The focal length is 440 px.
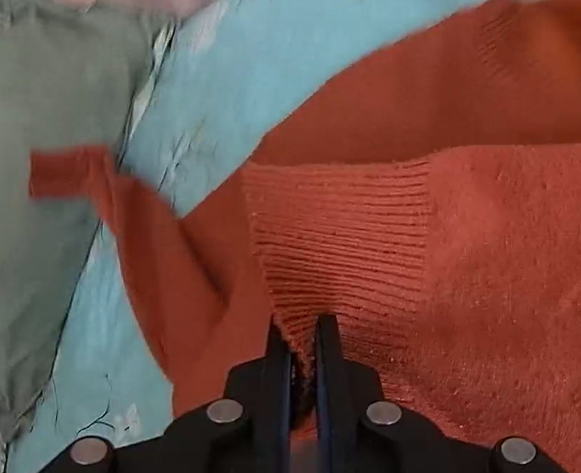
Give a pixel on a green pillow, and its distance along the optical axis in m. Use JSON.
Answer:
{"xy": [4, 201], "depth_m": 0.431}

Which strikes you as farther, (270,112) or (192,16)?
(192,16)

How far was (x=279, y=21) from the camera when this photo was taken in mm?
344

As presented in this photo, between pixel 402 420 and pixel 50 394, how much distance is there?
0.53 metres

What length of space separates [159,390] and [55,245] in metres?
0.26

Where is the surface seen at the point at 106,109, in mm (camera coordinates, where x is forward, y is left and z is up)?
(499, 234, 157)

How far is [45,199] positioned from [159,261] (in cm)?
23.6

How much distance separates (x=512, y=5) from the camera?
168 millimetres

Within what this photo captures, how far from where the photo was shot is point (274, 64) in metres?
0.33

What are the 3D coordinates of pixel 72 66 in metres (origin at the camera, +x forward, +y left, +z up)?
(0.482, 0.284, 0.216)

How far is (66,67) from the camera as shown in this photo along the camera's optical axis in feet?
1.57

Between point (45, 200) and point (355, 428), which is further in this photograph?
point (45, 200)

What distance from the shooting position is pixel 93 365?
405mm

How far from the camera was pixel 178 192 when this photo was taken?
39.1 cm

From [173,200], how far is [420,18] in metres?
0.27

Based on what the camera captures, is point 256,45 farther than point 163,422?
Yes

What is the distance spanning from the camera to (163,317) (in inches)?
11.68

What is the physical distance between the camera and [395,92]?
21.5cm
